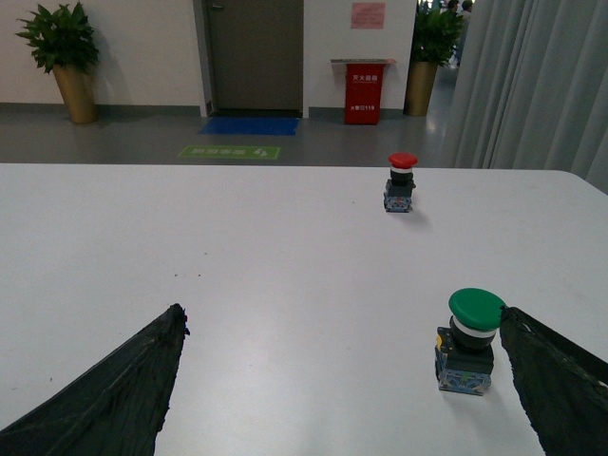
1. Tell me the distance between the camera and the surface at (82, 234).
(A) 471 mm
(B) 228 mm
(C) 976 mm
(A) 471 mm
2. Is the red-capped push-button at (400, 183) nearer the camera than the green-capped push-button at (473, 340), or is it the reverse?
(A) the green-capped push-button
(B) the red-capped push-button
(A) the green-capped push-button
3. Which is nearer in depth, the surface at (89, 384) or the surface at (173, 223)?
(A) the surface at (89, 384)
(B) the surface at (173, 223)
(A) the surface at (89, 384)
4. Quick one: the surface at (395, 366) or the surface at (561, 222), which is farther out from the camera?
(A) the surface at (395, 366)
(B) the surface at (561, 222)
(B) the surface at (561, 222)
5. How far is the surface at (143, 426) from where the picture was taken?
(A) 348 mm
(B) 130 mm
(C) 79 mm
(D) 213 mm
(C) 79 mm
